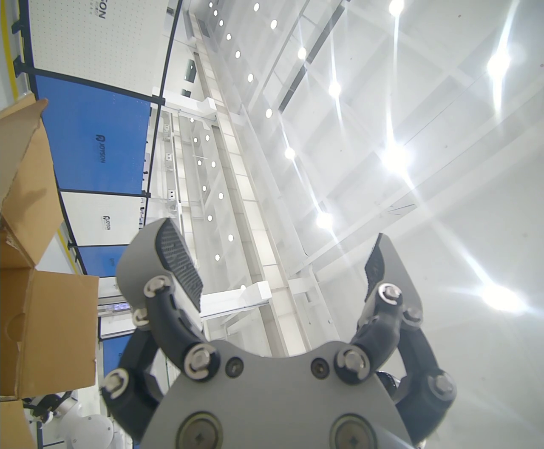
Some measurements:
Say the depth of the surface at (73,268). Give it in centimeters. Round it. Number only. 331
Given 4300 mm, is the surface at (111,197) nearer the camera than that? yes
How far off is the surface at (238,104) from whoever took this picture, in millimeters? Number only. 6552
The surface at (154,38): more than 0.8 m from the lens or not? yes
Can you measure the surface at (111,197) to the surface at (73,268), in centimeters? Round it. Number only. 180
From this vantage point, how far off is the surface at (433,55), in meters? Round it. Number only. 2.79
